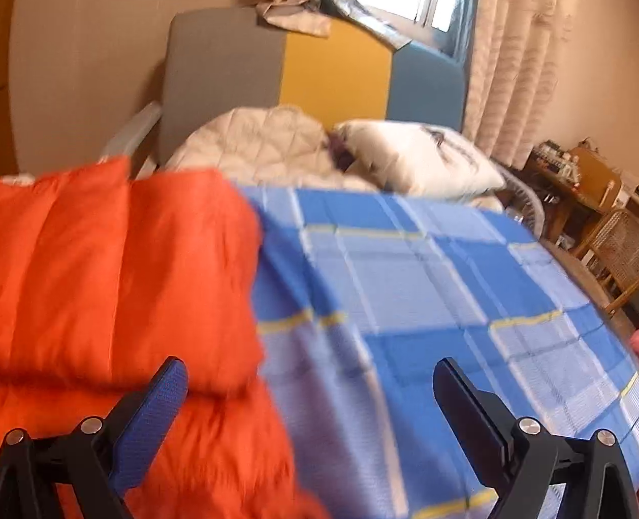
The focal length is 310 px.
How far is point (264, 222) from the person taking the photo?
31.1 centimetres

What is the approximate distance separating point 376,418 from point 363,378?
0.092 feet

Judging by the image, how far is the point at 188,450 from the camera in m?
0.12

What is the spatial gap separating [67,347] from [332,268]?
23.5 cm

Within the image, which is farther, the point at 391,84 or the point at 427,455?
the point at 391,84

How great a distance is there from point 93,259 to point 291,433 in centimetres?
15.7

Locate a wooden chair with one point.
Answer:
[627,246]

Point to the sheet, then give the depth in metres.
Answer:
(439, 292), 0.305 metres

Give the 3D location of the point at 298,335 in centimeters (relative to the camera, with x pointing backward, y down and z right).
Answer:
(-21.9, 5.4, -1.5)

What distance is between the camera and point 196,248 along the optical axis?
17.6 cm

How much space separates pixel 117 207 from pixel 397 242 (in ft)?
0.96

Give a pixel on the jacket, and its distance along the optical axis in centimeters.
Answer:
(83, 266), 14.5 centimeters

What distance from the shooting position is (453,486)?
14.2 centimetres

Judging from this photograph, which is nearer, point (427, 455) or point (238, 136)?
point (427, 455)

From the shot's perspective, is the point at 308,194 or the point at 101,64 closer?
the point at 308,194

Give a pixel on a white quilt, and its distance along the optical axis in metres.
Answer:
(261, 139), 0.726 metres

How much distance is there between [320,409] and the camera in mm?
170

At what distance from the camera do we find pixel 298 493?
4.53 inches

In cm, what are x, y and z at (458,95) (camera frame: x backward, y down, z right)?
(-100.7, -63.8, 53.8)

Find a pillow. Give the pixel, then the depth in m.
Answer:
(418, 155), 0.702 m

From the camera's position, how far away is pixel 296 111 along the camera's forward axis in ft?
2.70

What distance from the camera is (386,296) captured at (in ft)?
0.93
